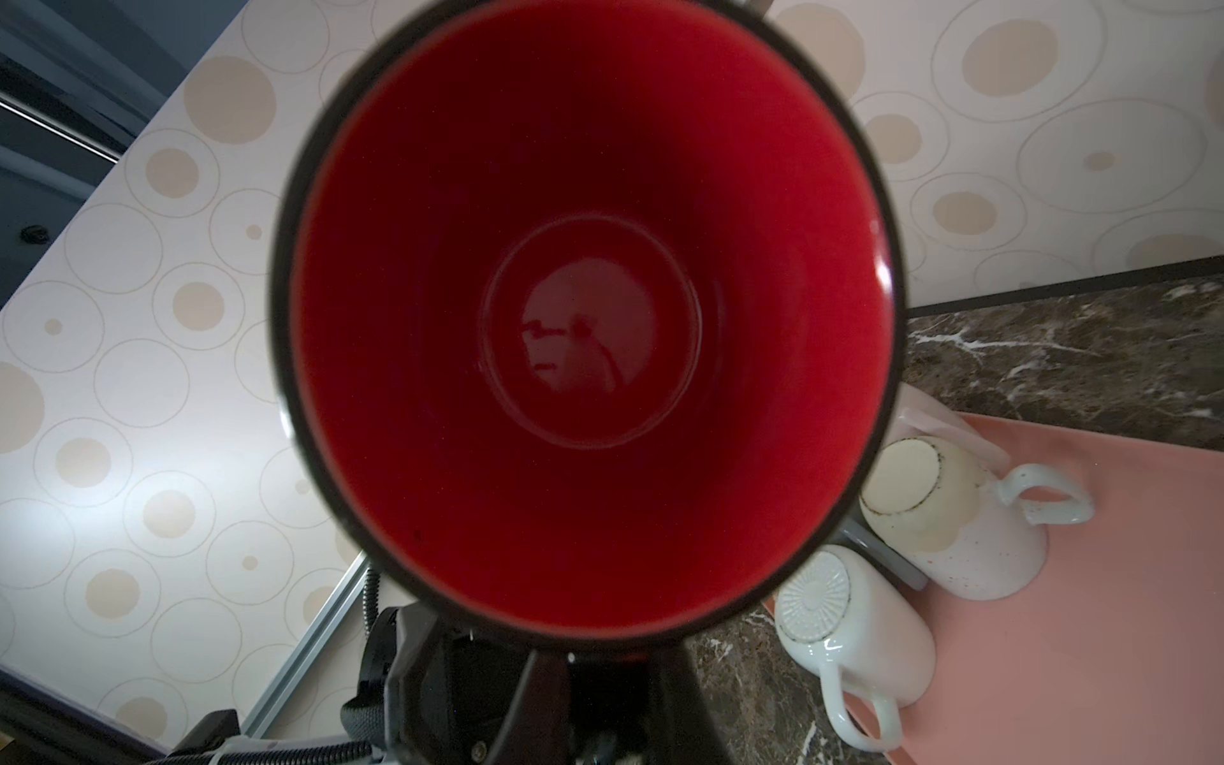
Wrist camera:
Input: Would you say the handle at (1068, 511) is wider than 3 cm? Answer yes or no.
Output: Yes
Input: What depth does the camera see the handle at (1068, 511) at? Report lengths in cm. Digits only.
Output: 29.9
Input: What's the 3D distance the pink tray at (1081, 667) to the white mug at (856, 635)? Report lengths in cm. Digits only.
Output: 12.1
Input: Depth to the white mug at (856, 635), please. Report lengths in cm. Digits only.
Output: 30.7
